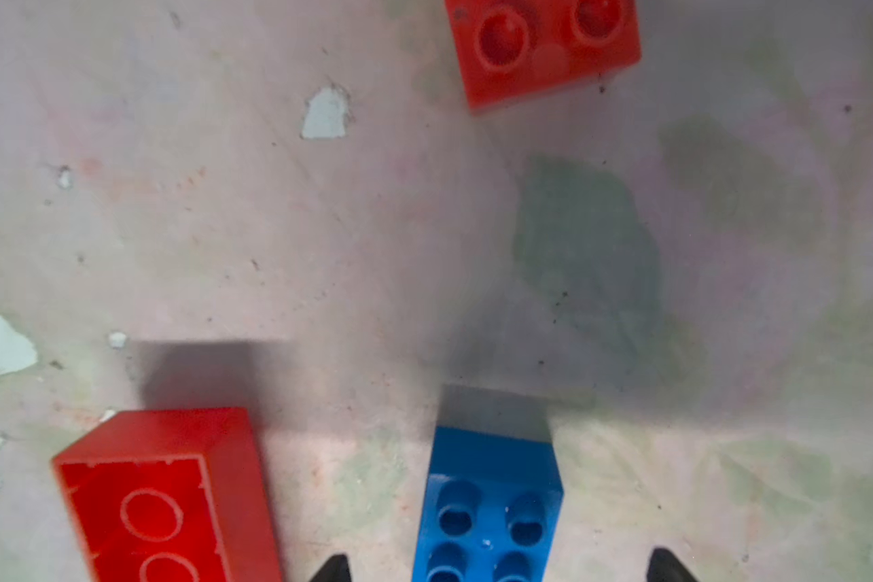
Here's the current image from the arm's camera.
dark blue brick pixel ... (483, 542)
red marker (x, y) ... Not in this picture.
